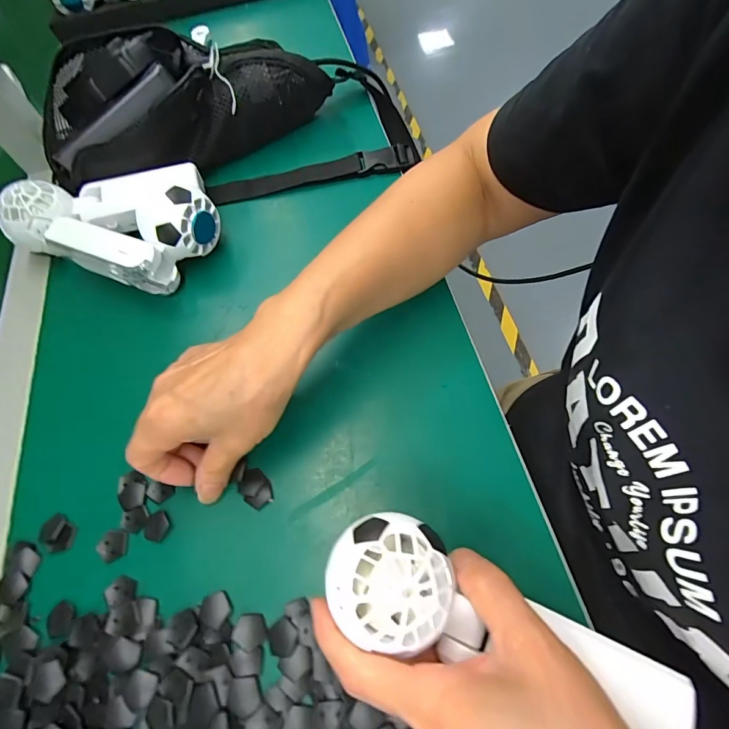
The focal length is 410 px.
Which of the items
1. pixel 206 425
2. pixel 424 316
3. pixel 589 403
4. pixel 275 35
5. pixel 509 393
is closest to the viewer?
pixel 589 403

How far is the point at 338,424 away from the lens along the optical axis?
29.5 centimetres

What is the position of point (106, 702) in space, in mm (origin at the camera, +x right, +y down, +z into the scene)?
(-144, 189, 229)

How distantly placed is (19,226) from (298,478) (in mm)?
322

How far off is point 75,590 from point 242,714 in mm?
130

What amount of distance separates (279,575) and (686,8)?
0.33 m

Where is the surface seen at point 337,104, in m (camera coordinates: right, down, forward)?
(-0.031, -0.294, 0.463)

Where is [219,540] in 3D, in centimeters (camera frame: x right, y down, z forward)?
(-9.4, 11.4, 26.5)

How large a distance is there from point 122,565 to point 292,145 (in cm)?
41.0

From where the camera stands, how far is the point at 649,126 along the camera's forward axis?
0.18 meters

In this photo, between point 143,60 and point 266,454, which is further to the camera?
point 143,60

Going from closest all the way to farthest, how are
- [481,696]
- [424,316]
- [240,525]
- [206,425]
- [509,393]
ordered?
[481,696] → [206,425] → [240,525] → [424,316] → [509,393]

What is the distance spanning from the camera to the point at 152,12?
23.51 inches

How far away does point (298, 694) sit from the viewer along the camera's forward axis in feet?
0.73

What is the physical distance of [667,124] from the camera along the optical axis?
176mm

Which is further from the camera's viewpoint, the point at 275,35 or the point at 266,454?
the point at 275,35

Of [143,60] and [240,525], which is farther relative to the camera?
[143,60]

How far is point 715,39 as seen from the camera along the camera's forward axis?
153 millimetres

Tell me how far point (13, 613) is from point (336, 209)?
38.9 cm

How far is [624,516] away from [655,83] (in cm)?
18.7

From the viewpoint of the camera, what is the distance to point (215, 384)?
0.23 metres

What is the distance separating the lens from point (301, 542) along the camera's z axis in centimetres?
26.2

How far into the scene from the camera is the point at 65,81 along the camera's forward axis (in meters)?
0.39
